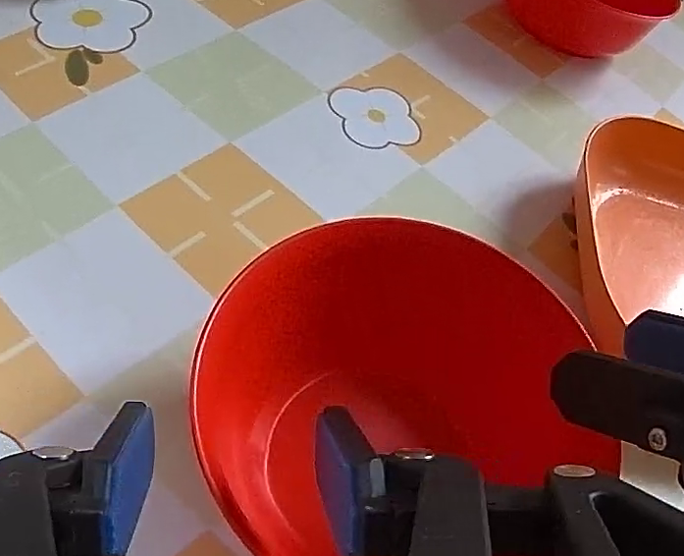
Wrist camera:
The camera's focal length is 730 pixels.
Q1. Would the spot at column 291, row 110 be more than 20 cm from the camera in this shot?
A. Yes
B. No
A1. A

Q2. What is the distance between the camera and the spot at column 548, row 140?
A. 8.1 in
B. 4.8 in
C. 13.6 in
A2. C

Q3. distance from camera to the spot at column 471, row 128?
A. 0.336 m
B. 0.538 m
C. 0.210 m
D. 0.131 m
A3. A

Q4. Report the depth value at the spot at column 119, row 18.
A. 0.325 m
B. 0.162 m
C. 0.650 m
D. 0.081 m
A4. A

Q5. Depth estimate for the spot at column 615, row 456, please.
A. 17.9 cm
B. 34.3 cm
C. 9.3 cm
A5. A

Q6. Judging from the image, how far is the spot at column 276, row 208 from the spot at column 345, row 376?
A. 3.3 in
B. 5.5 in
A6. A

